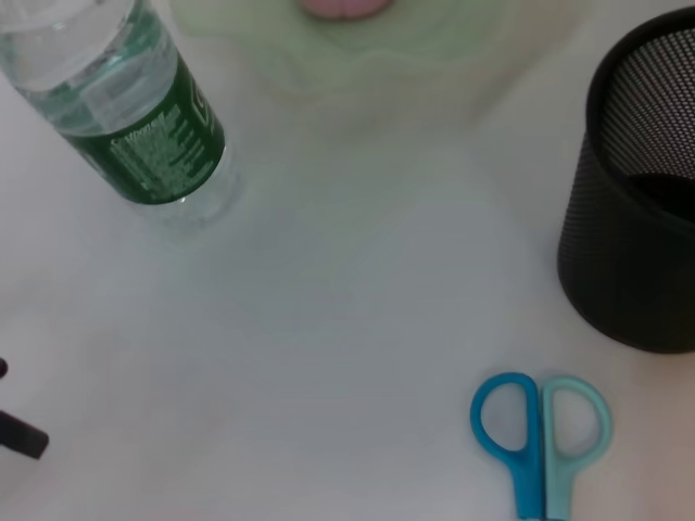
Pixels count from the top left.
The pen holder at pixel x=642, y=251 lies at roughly 20 cm from the camera.
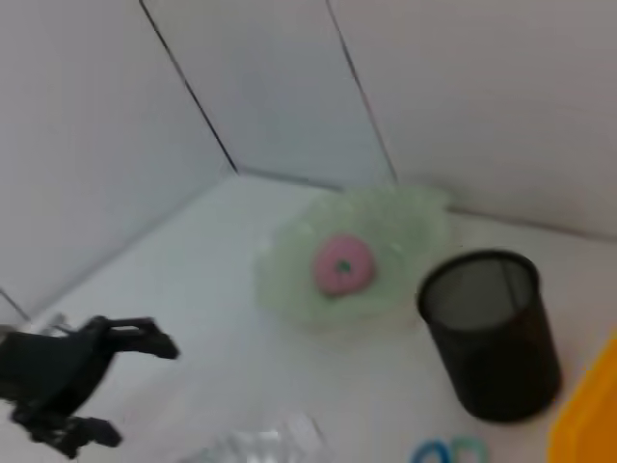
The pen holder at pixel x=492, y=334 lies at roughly 37 cm from the camera.
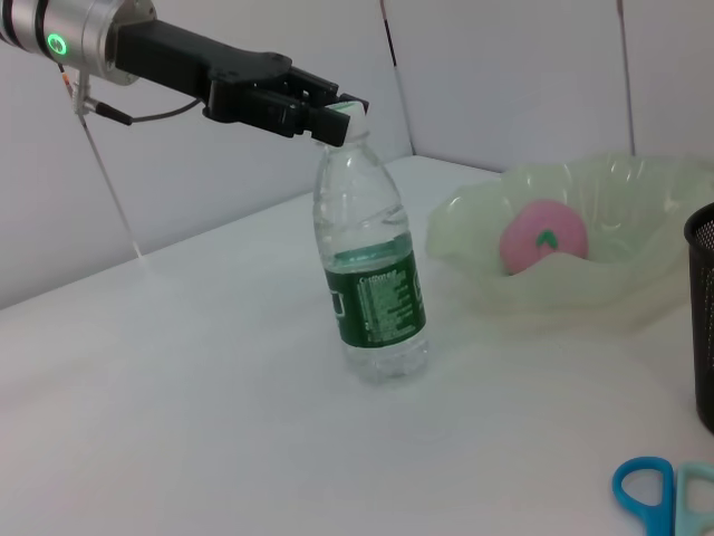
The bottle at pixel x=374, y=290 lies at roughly 43 cm from the camera.
